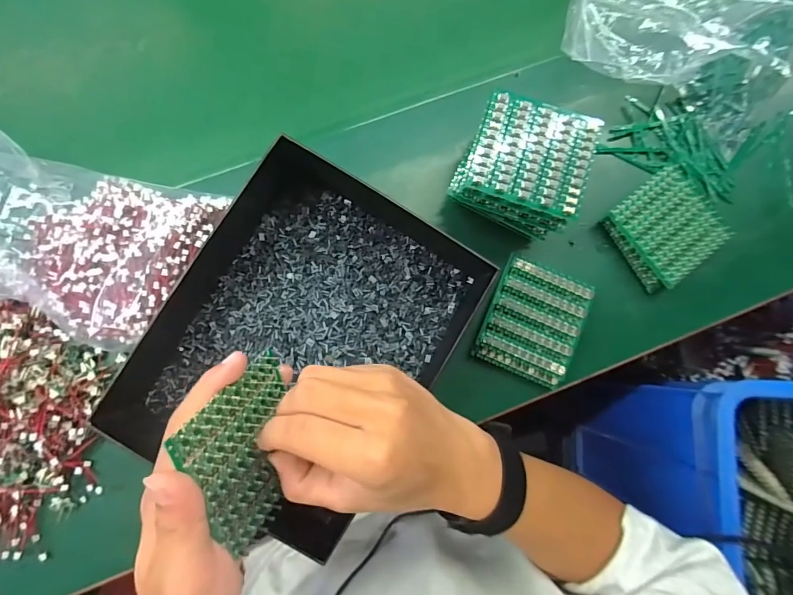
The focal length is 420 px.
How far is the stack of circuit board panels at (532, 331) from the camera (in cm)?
37.5
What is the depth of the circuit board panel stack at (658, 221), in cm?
38.7
